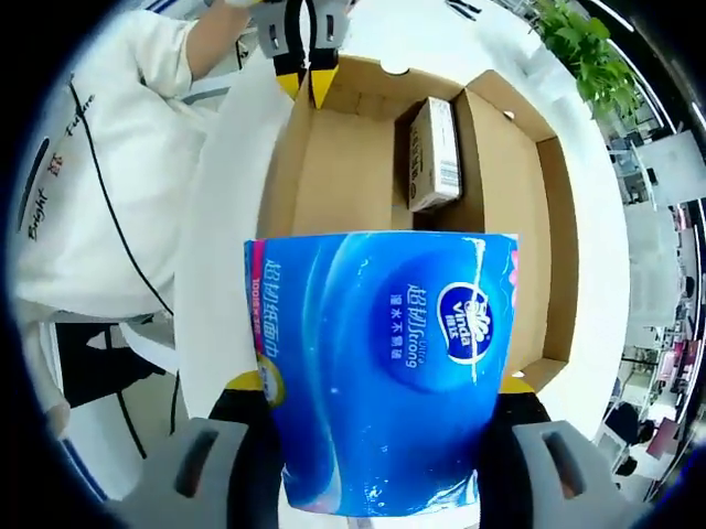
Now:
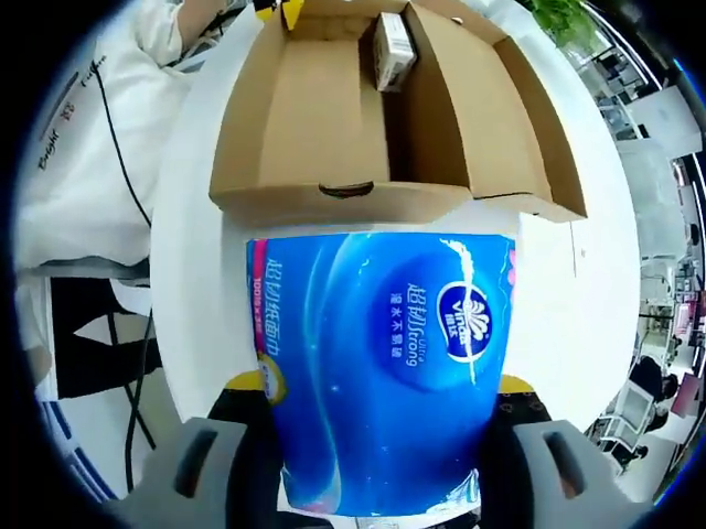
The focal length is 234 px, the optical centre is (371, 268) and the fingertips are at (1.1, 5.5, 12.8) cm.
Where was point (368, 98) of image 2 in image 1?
[400, 214]
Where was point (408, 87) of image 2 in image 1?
[443, 213]
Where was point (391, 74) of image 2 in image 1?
[428, 203]
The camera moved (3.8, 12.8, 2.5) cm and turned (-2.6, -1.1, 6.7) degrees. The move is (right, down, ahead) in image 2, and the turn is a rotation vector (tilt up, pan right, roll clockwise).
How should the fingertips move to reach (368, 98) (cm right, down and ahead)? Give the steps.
Same point in image 1: (400, 214)
Lens distortion: too large to triangulate
Depth by eye ≈ 21.2 cm
Right of the camera ≈ -0.3 cm
Down from the camera ≈ -19.2 cm
Offset = (right, down, depth) - fingertips = (-0.3, -19.2, 21.2) - (1.1, 5.5, 12.8) = (-1.4, -24.7, 8.4) cm
Between the fingers? no
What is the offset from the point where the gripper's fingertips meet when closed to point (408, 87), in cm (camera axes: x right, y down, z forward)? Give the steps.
Same point in image 1: (443, 213)
Lens distortion: too large to triangulate
Depth by eye ≈ 18.9 cm
Right of the camera ≈ 3.9 cm
Down from the camera ≈ -19.1 cm
Offset = (right, down, depth) - fingertips = (3.9, -19.1, 18.9) - (1.1, 5.5, 12.8) = (2.8, -24.6, 6.1) cm
Between the fingers? no
